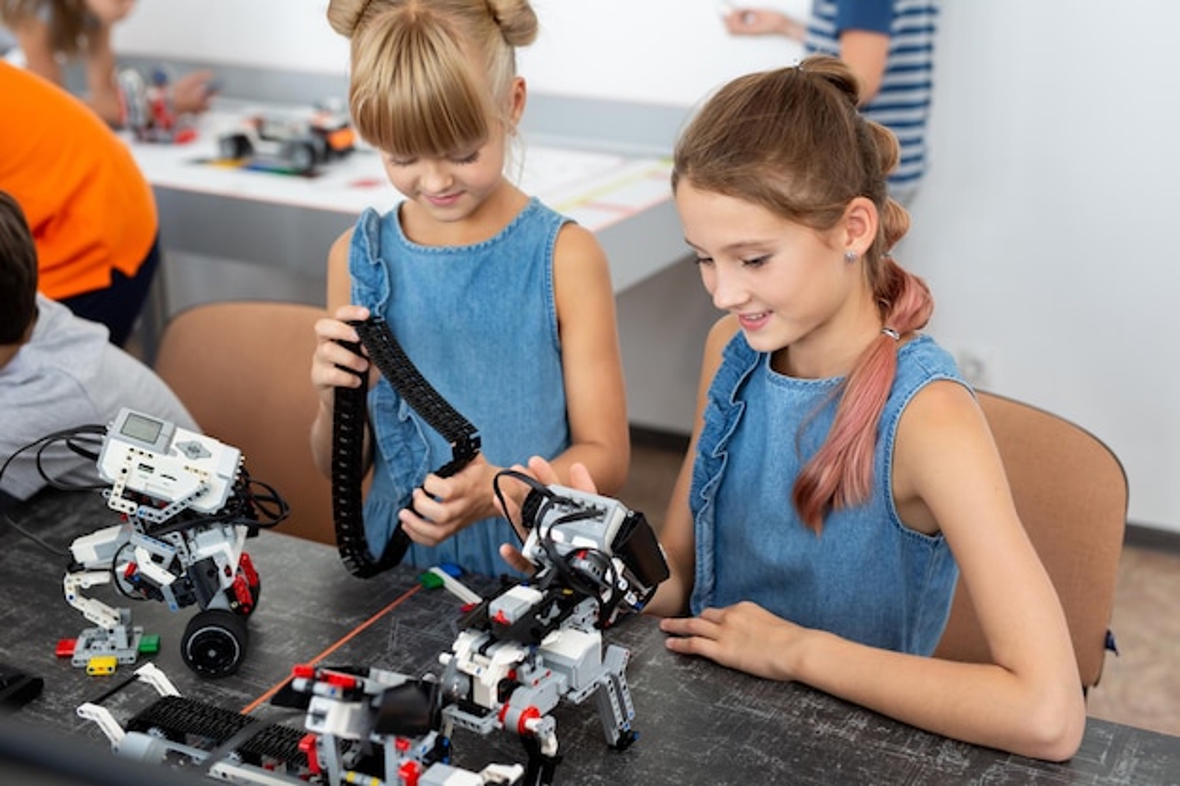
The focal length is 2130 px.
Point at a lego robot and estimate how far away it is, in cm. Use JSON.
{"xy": [557, 626], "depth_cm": 150.3}
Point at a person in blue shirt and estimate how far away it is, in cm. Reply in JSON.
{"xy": [841, 440], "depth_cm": 175.0}
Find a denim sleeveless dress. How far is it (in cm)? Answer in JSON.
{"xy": [462, 360], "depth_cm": 200.9}
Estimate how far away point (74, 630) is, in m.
1.736
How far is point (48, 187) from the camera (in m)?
2.554
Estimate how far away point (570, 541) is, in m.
1.508
